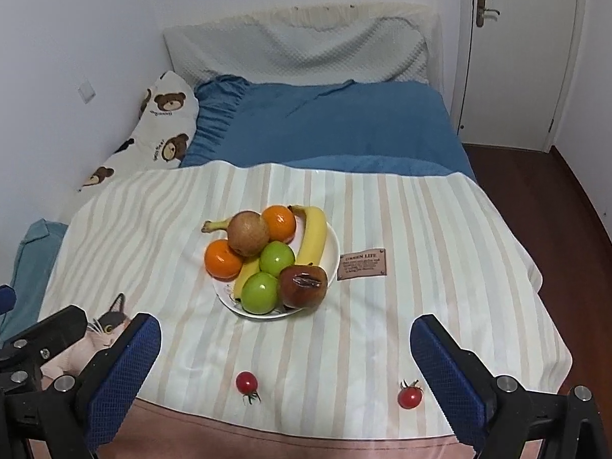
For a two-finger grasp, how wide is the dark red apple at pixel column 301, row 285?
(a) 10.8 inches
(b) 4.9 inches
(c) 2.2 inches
c
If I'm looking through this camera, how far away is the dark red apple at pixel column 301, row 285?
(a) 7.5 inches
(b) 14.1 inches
b
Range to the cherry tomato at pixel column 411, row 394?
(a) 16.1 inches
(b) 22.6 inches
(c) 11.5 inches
c
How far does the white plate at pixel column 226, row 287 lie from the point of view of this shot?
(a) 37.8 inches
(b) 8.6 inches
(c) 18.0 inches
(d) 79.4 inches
c
